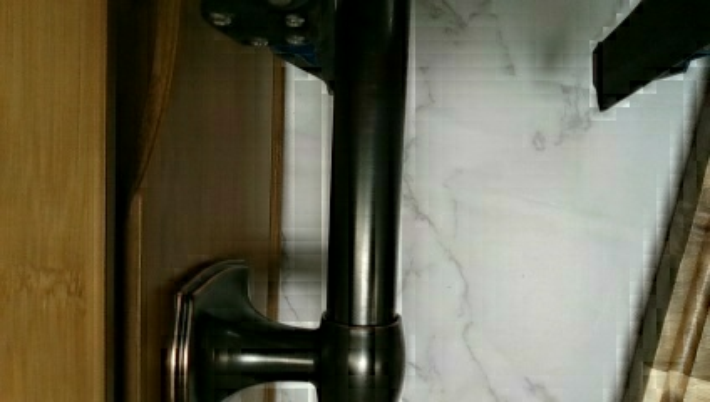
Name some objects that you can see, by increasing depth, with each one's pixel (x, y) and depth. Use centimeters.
1. light bamboo board: [52, 54]; 11.2 cm
2. brown wooden cabinet: [141, 144]; 12.6 cm
3. dark bronze towel bar: [221, 345]; 15.1 cm

